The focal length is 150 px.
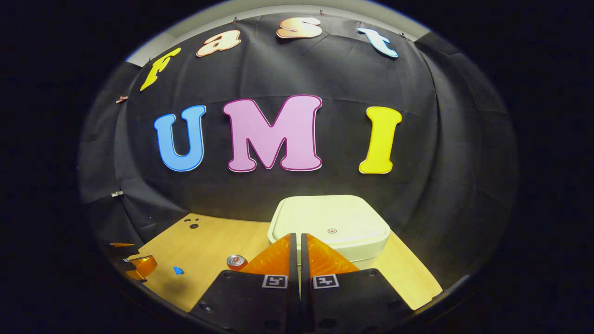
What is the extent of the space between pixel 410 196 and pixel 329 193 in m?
0.439

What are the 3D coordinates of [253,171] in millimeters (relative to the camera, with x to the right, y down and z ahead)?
(-161, -1, 539)

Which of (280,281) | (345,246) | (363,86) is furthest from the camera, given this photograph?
(363,86)

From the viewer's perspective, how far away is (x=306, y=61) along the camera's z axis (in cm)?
38.5

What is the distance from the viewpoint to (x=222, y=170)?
0.537 metres

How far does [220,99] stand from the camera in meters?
0.426

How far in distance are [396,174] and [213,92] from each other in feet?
2.669

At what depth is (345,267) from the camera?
0.079 m

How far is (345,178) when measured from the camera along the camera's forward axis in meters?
0.549

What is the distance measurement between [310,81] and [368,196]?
0.558 meters

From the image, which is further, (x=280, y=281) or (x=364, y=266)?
(x=364, y=266)

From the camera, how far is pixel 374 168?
0.526m

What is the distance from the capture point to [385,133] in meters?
0.470

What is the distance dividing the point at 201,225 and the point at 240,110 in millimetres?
652

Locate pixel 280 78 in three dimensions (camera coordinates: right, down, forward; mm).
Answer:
(-56, -358, 410)

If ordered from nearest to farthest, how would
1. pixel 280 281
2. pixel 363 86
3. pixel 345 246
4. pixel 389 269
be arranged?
pixel 280 281 → pixel 345 246 → pixel 389 269 → pixel 363 86

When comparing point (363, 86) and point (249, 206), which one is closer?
point (363, 86)

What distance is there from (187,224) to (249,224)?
1.206 feet

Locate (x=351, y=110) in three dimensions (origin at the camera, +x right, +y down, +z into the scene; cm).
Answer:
(18.7, -23.7, 44.9)

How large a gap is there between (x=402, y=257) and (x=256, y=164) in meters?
0.670

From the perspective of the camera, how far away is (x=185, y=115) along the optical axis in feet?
1.395

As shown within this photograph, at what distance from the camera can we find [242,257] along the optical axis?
0.332 meters

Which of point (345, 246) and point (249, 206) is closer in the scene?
point (345, 246)
